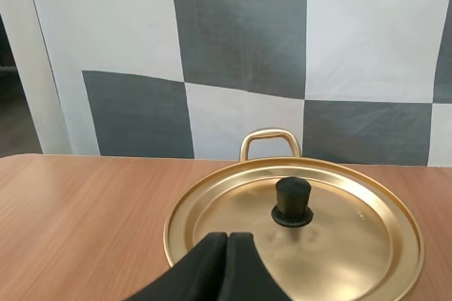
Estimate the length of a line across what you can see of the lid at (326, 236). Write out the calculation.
True size ≈ 16.6 cm
Endpoints: (196, 184), (419, 273)
Apparent size = √((419 − 196)² + (273 − 184)²) = 240 px
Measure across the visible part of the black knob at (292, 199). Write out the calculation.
True size ≈ 3.3 cm
Endpoints: (292, 177), (292, 227)
Apparent size = 227 − 177 = 50 px
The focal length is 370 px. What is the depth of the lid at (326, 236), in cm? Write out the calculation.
Distance = focal length × true size ÷ apparent size = 370 × 16.6 ÷ 240 = 25.6 cm
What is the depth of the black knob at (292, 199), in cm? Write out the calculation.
Distance = focal length × true size ÷ apparent size = 370 × 3.3 ÷ 50 = 24.4 cm
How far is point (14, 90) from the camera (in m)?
2.78
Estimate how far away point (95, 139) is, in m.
0.55
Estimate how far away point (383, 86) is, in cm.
43.9
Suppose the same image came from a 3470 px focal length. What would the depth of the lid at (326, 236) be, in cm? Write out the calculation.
Distance = focal length × true size ÷ apparent size = 3470 × 16.6 ÷ 240 = 240.0 cm
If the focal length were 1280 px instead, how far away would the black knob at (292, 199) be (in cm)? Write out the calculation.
Distance = focal length × true size ÷ apparent size = 1280 × 3.3 ÷ 50 = 84.5 cm
